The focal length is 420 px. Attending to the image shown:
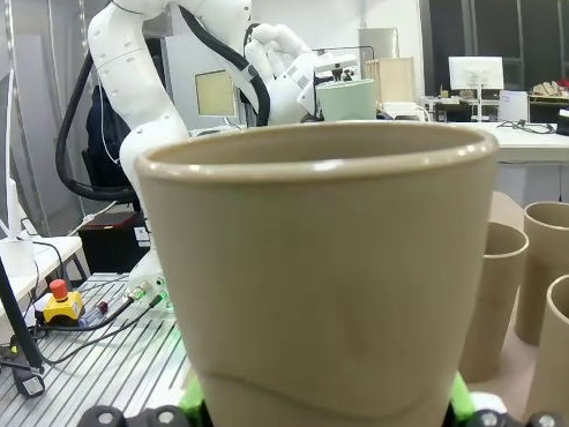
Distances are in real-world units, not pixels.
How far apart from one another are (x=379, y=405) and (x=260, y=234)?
0.042 m

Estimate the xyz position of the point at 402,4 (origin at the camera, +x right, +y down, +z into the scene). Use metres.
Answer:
(1.647, -2.992, 5.176)

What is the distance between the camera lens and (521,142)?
1.547 m

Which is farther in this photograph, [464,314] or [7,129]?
[7,129]

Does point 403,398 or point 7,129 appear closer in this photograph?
point 403,398

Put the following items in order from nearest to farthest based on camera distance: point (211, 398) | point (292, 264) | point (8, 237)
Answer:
point (292, 264)
point (211, 398)
point (8, 237)

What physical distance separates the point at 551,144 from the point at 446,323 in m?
1.820

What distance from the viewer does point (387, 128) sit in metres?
0.110

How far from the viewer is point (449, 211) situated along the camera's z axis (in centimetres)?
6.2

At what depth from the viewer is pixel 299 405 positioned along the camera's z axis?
0.238ft

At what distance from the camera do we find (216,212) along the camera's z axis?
0.062m

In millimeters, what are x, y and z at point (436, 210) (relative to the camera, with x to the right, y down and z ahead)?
(24, -1, 61)

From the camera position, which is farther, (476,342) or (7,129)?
(7,129)

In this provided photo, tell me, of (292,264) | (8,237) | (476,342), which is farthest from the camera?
(8,237)

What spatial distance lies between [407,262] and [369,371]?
0.022 m

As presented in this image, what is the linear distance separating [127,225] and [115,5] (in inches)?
67.16

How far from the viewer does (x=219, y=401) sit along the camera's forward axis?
0.268ft

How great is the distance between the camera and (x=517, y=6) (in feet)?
15.808

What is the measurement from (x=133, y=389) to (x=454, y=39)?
6.010 metres

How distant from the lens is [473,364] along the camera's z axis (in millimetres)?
378

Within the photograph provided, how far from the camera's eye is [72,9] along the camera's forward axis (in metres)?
4.034

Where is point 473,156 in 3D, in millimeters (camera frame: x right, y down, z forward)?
(31, -9, 62)

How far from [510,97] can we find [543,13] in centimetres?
245.5
